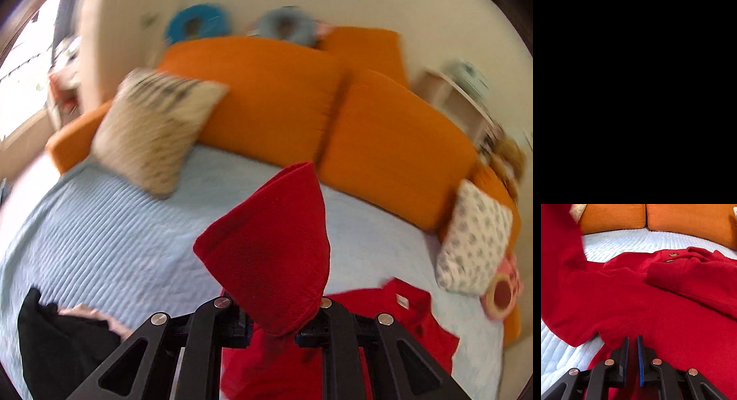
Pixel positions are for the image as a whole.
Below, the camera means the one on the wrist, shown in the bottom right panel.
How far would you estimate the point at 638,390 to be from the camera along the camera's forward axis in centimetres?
8.0

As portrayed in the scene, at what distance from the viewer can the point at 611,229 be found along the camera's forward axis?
600 mm

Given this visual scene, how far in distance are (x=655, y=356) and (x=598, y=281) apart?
0.433 feet

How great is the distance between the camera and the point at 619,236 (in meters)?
0.51

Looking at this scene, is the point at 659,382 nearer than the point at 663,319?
Yes

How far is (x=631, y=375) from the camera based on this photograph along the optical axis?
9.1cm

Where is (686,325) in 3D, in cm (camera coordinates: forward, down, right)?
(12.4, 2.6, 5.5)

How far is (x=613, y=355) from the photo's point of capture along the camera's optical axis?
0.08 meters

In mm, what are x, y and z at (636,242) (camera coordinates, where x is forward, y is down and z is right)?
(410, -230, -8)

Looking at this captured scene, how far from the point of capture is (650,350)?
0.09 meters

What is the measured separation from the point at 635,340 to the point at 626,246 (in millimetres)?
354

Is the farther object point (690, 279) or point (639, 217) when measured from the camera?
point (639, 217)

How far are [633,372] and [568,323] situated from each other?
10.1cm

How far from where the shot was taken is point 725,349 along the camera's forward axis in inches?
3.62

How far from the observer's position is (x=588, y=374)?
0.06m

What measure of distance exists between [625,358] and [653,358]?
0.02 m

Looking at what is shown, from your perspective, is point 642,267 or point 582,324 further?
point 642,267
